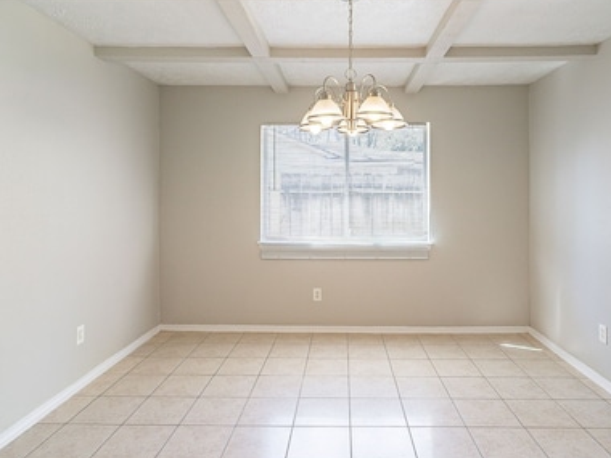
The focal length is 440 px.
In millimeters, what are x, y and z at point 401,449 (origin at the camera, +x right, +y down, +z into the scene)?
(522, 1164, 2408)

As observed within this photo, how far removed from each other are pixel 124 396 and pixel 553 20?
12.2 ft

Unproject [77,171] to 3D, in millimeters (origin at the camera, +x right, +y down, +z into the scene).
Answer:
(-1559, -416, 3099)

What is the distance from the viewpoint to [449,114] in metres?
4.15

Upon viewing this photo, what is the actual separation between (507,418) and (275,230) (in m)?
2.56

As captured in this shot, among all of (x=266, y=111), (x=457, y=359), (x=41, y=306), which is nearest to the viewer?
(x=41, y=306)

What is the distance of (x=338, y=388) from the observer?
314cm

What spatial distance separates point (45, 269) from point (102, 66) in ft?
5.14

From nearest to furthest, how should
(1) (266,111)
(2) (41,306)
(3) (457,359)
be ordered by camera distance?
(2) (41,306) < (3) (457,359) < (1) (266,111)

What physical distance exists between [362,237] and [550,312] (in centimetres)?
181

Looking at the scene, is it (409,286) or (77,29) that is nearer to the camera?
(77,29)

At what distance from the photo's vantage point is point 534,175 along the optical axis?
158 inches

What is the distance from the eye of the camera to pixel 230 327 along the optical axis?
4451 mm

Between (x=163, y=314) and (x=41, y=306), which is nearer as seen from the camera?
(x=41, y=306)

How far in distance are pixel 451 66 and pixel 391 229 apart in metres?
1.63

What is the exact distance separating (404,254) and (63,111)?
10.0 ft

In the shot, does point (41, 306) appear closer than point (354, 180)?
Yes

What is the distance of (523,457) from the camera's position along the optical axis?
230 centimetres

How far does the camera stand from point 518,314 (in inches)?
167

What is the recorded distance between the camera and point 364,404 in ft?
9.54

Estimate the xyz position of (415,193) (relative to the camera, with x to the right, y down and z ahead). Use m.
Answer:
(1.12, -0.37, 4.28)

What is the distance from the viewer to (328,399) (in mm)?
2981

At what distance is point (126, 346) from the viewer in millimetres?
3884
